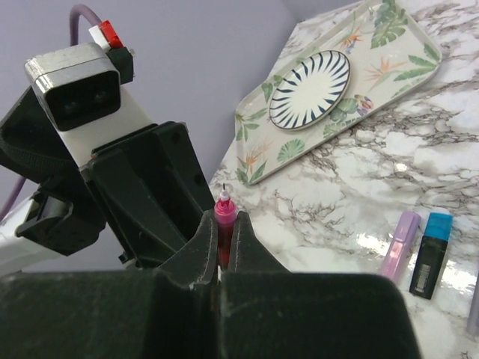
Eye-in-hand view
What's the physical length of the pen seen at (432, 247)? 10.4 cm
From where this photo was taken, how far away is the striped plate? 64.5 cm
